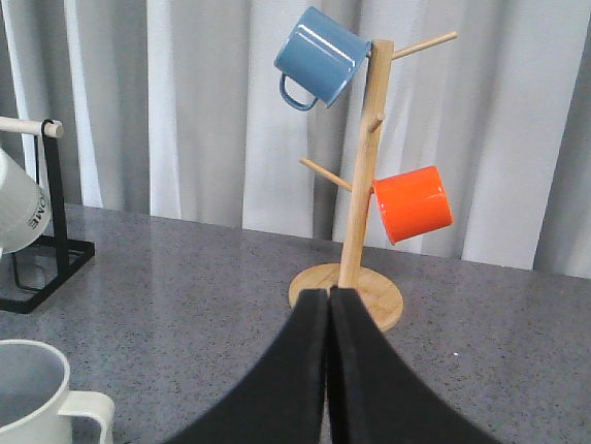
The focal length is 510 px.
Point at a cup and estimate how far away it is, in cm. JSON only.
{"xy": [322, 55], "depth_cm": 46.2}
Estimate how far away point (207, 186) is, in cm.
73.5
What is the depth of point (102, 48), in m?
0.66
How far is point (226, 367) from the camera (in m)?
0.47
